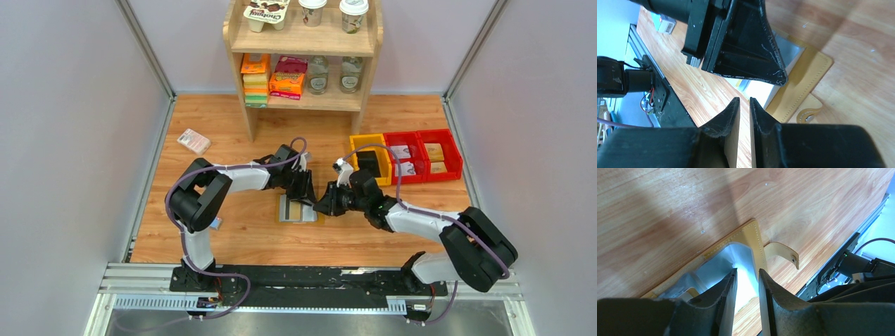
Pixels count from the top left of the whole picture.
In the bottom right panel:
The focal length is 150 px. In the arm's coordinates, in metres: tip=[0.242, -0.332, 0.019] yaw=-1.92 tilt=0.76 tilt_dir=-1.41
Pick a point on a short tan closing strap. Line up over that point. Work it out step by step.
Short tan closing strap: at (782, 251)
Spot straight below the gripper: (743, 268)
Error right in the image ~ 0.051 m
Error up in the image ~ 0.005 m
Image right, in the arm's axes = (cos(yaw), sin(yaw)) = (cos(-1.92), sin(-1.92)) = (-0.342, -0.940)
Image up, in the arm's axes = (-sin(yaw), cos(yaw)) = (0.940, -0.342)
Move = error right * image right + error up * image up = 0.051 * (-0.342, -0.940) + 0.005 * (0.940, -0.342) = (-0.013, -0.050) m
Target = tip + move = (0.242, -0.332) + (-0.013, -0.050) = (0.229, -0.382) m
Distance to move = sqrt((-0.013)**2 + (-0.050)**2) = 0.052 m
Lined up before the move (within 0.02 m)? 0.052 >= 0.02, so no
